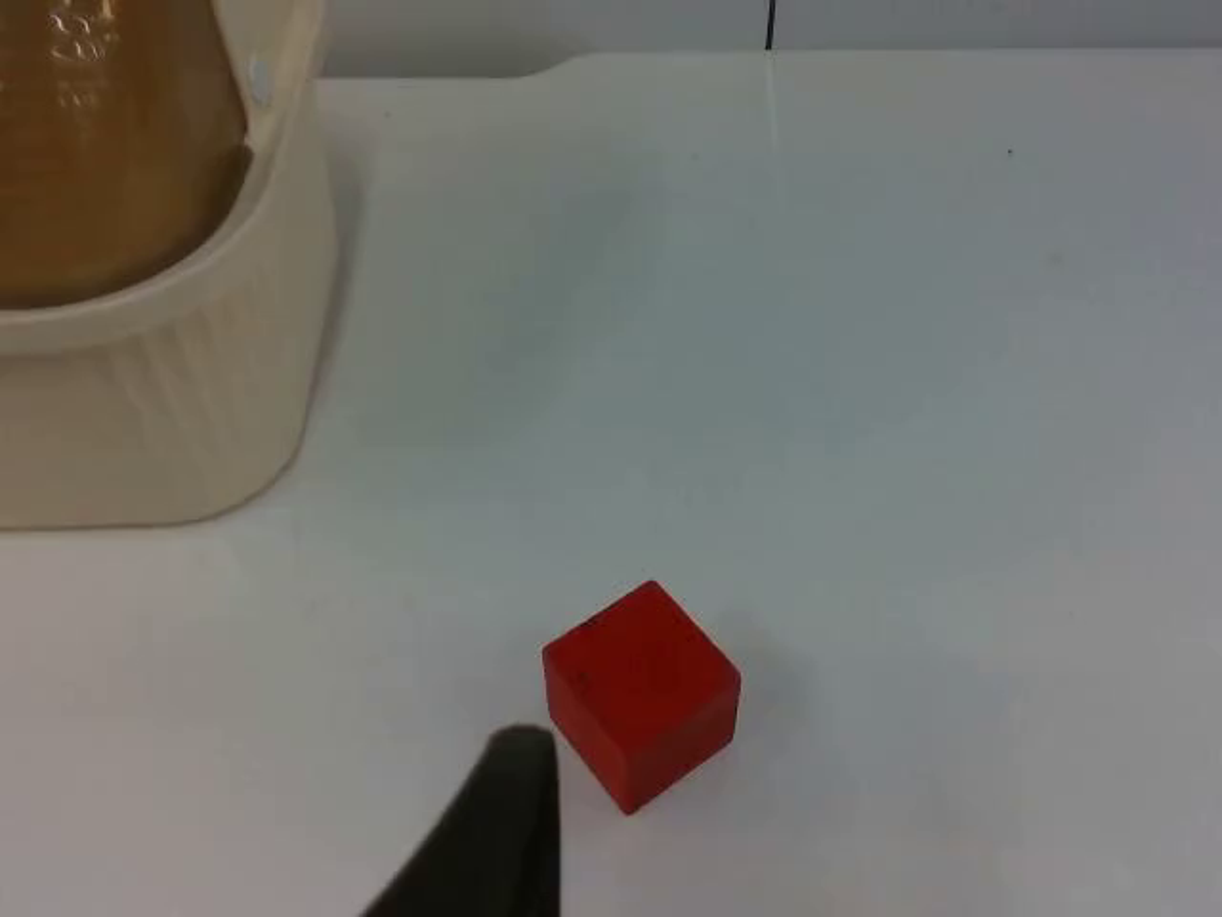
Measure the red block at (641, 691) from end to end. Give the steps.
Actual size ≈ 6.4 cm
Edge pixels: (589, 619), (696, 766)
Size in pixels = √((696 - 589)² + (766 - 619)²) = 182 px
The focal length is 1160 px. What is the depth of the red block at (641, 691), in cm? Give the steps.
Distance = focal length · actual size / size in pixels = 1160 · 6.4 / 182 = 40.8 cm
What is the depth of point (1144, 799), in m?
0.401
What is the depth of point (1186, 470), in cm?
49.8
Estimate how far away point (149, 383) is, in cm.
42.2
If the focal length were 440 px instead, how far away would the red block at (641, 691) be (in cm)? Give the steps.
Distance = focal length · actual size / size in pixels = 440 · 6.4 / 182 = 15.5 cm
